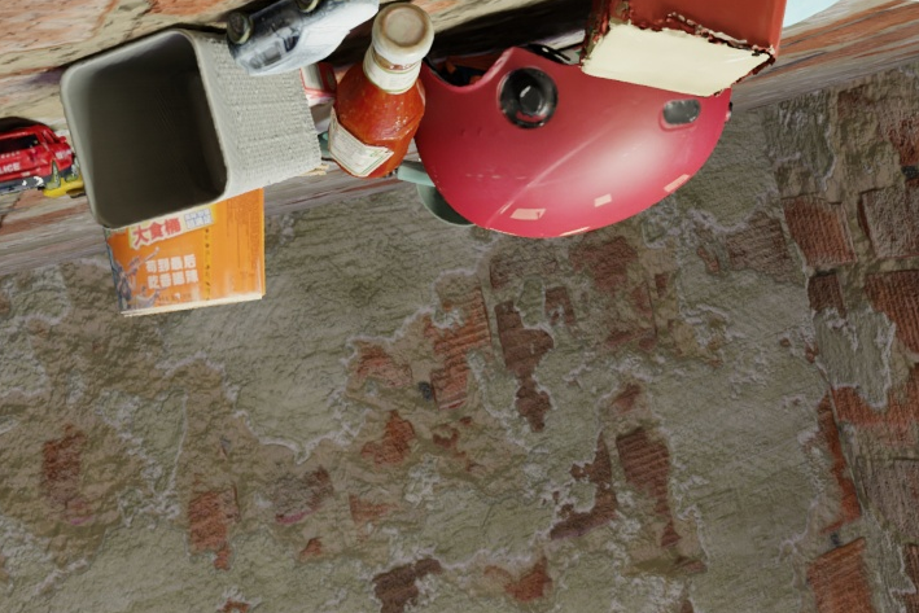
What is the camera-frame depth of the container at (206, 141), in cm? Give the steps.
Edges: (74, 151), (303, 83)
True size across the view ≈ 13.1 cm
Size in the image = √((303 − 74)² + (151 − 83)²) = 239 px
Focal length ≈ 1190 px
Distance from the camera = focal length × true size ÷ size in the image = 1190 × 13.1 ÷ 239 = 65.2 cm
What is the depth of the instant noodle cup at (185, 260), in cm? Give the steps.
Edges: (111, 268), (265, 239)
True size across the view ≈ 13.3 cm
Size in the image = √((265 − 111)² + (268 − 239)²) = 157 px
Distance from the camera = focal length × true size ÷ size in the image = 1190 × 13.3 ÷ 157 = 100.8 cm
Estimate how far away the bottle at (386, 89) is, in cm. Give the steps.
Edges: (403, 2), (362, 178)
True size across the view ≈ 11.5 cm
Size in the image = √((403 − 362)² + (178 − 2)²) = 181 px
Distance from the camera = focal length × true size ÷ size in the image = 1190 × 11.5 ÷ 181 = 75.6 cm
